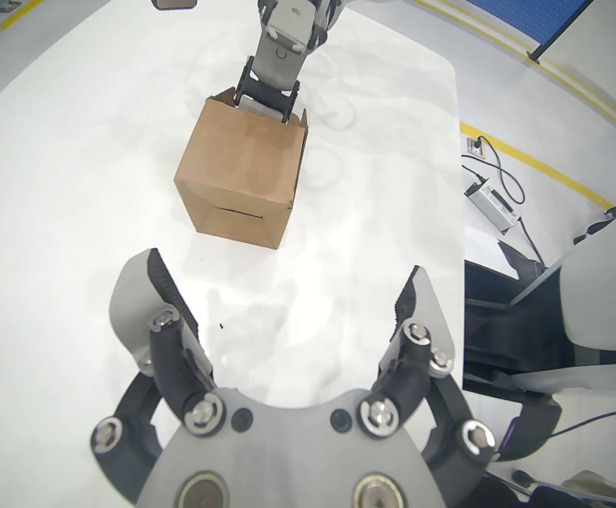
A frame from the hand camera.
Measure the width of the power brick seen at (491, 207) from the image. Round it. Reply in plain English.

It measures about 13 centimetres.

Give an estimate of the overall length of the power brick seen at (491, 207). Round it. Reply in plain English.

Around 29 centimetres long.

